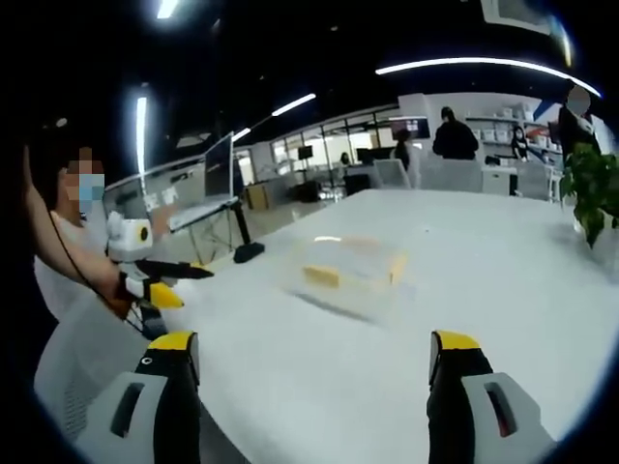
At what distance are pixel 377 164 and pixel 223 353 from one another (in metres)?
2.417

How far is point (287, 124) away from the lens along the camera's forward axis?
5383mm

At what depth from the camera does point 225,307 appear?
0.348 metres

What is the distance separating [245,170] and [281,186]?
3.909 ft

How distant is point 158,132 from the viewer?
9.945 ft

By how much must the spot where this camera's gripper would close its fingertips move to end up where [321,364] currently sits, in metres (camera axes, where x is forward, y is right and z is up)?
(0.082, -0.001, -0.095)

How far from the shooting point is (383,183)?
89.79 inches

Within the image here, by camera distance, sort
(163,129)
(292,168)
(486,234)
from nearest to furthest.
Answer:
(486,234) → (163,129) → (292,168)

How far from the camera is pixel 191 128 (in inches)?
138.86

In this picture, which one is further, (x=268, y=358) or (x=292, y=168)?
(x=292, y=168)

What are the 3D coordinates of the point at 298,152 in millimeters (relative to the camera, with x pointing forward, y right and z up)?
(5001, -383, 2237)

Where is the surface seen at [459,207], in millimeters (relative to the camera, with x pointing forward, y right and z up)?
(633, 561, 118)

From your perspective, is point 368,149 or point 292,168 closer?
point 368,149

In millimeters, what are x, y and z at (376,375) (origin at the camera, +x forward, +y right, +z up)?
(180, 69, -150)

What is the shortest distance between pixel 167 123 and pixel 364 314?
4768 mm

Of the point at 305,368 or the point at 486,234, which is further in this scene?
the point at 486,234

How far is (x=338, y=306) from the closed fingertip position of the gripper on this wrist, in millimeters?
189

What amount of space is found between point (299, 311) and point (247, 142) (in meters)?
6.212

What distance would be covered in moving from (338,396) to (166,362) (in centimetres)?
17.7

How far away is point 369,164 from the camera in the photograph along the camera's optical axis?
177.80 inches

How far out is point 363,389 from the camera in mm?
168

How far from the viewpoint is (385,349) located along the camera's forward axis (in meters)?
0.212

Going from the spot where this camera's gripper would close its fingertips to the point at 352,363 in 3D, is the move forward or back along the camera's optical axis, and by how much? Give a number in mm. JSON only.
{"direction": "forward", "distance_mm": 75}

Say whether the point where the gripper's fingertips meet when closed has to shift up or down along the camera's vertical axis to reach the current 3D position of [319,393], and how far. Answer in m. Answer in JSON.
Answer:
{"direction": "down", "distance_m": 0.110}

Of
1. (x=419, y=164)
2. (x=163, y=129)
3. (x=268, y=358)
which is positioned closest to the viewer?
(x=268, y=358)

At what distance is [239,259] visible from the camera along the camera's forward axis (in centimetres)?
52.5

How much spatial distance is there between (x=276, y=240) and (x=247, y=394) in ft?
1.681
